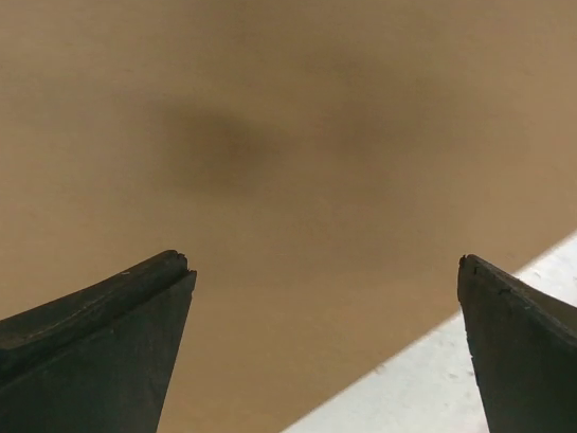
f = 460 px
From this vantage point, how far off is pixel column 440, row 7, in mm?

176 millimetres

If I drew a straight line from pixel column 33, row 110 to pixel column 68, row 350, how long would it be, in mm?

134 millimetres

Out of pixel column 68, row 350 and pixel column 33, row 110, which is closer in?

pixel column 68, row 350

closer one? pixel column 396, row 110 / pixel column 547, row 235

pixel column 396, row 110

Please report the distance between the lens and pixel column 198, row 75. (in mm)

185 millimetres

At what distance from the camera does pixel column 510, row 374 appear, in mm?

97 millimetres

